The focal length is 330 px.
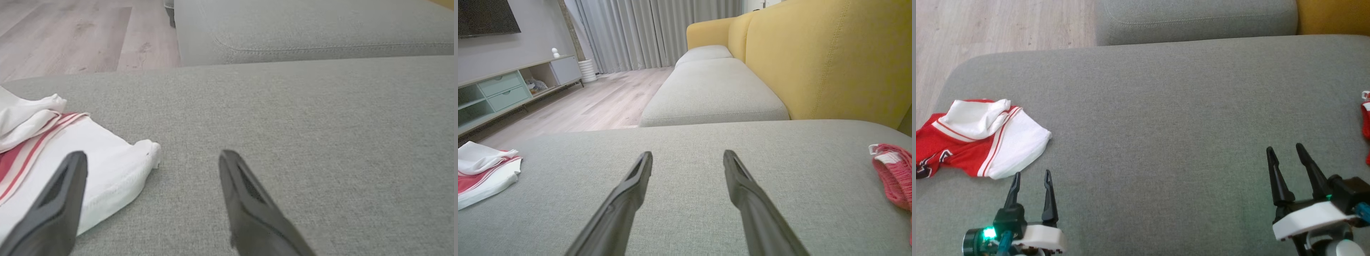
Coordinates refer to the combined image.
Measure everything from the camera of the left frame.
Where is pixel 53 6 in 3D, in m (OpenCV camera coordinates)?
(-1.268, -0.912, 2.255)

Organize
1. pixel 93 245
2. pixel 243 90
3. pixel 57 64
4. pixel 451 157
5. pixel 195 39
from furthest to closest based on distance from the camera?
pixel 57 64 > pixel 195 39 > pixel 243 90 > pixel 451 157 > pixel 93 245

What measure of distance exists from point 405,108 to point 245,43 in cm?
34.3

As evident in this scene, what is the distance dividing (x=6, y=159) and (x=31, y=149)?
20mm

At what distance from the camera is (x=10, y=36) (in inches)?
65.95

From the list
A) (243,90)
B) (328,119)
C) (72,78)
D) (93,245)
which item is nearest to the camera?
(93,245)

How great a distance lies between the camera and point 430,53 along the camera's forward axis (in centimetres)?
67.2

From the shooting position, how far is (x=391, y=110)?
330mm

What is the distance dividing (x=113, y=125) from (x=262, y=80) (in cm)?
17.9

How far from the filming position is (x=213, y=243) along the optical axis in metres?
0.20

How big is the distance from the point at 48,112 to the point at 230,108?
16.7 cm

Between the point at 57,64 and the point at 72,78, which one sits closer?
the point at 72,78

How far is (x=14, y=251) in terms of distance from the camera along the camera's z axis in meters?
0.06

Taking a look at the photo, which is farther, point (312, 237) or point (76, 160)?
point (312, 237)

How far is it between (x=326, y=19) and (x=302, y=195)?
528 millimetres

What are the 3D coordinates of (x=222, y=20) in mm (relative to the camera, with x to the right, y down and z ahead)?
(-12, -226, 716)

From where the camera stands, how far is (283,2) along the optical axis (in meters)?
0.75

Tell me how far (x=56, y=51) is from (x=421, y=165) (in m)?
1.61

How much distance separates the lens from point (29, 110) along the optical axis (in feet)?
0.82

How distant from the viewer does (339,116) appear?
0.32 meters

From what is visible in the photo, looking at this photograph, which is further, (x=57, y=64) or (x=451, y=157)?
(x=57, y=64)

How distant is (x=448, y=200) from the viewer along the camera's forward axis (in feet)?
0.78

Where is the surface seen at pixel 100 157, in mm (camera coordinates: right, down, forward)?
(-96, 22, 239)
